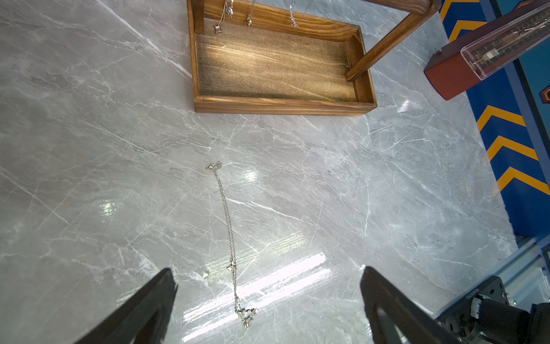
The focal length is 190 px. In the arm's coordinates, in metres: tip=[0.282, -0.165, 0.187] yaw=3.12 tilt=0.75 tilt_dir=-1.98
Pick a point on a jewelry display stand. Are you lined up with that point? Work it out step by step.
Jewelry display stand: at (272, 67)
Spot straight below the gripper: (225, 238)
Gap right in the image ≈ 0.065 m
Gap up in the image ≈ 0.251 m
Image right, in the arm's axes = (cos(yaw), sin(yaw)) = (cos(3.12), sin(3.12)) = (-1.000, 0.022)
Image up, in the arm's axes = (-sin(yaw), cos(yaw)) = (-0.022, -1.000)
Move = gap right × image right + gap up × image up = 0.065 × (-1.000, 0.022) + 0.251 × (-0.022, -1.000) = (-0.071, -0.250) m
Target = tip + move = (0.282, -0.165) + (-0.071, -0.250) = (0.211, -0.415) m
Distance to move = √((-0.071)² + (-0.250)²) = 0.260 m
Lined up (within 0.02 m)? 0.260 ≥ 0.02, so no
